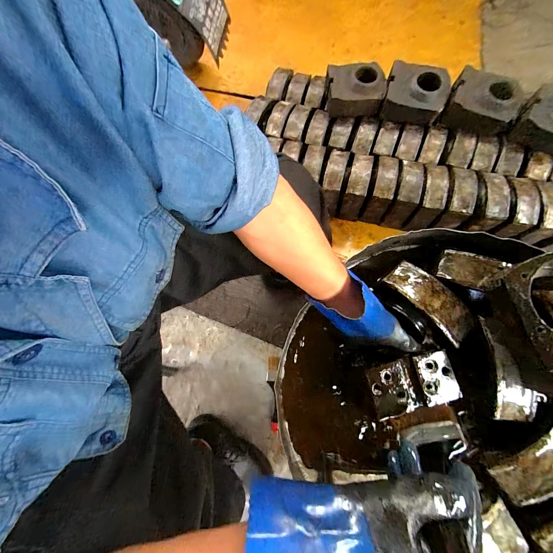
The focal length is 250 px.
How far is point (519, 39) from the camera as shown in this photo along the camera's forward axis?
3.746ft

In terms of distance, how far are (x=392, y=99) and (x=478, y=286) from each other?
2.327ft

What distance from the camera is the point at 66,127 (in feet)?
0.502

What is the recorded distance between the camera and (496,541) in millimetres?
329

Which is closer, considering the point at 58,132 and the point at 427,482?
the point at 58,132

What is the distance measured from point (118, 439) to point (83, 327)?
0.205 metres

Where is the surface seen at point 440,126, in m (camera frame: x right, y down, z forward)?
(0.538, -0.489, 0.808)

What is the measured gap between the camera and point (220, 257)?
0.419m

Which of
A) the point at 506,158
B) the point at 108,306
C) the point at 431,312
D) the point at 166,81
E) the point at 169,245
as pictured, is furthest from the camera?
the point at 506,158

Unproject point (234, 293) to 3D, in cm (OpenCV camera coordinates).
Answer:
(-15.0, 5.9, 87.1)

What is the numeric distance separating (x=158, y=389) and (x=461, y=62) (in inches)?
71.98

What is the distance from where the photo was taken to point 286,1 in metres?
1.393

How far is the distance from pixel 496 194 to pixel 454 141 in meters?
0.218

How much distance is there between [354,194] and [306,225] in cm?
55.8

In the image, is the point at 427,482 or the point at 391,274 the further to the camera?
the point at 391,274

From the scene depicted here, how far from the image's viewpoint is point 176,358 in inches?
32.39

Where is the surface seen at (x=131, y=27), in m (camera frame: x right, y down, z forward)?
(-0.089, -0.154, 0.152)

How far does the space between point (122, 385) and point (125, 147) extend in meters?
0.349

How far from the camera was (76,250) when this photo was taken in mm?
189

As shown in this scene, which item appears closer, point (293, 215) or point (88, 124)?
point (88, 124)

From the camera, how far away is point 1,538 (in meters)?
0.174

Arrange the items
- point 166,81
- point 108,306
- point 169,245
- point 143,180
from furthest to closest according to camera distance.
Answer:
point 169,245 > point 108,306 > point 143,180 > point 166,81

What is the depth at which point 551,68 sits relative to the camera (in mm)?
1091
